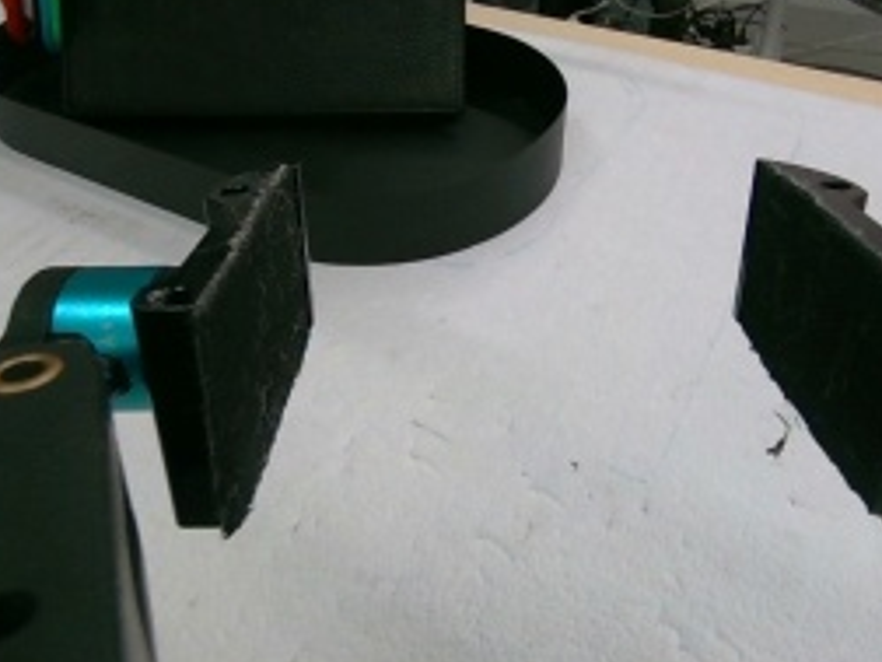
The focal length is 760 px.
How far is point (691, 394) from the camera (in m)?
0.220
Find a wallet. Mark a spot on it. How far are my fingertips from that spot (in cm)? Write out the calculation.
Where the fingertips would meet: at (524, 302), depth ~ 11.2 cm
Wallet: at (250, 12), depth ~ 34.0 cm
Ahead = object depth - fingertip depth = 34.0 - 11.2 = 22.8 cm
Right of the fingertips ~ -10.5 cm
Down from the fingertips ~ -11.6 cm
Distance = sqrt(ahead**2 + right**2 + down**2) = sqrt(22.8**2 + (-10.5)**2 + (-11.6)**2) = 27.7 cm
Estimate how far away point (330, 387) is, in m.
0.225
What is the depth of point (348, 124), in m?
0.354
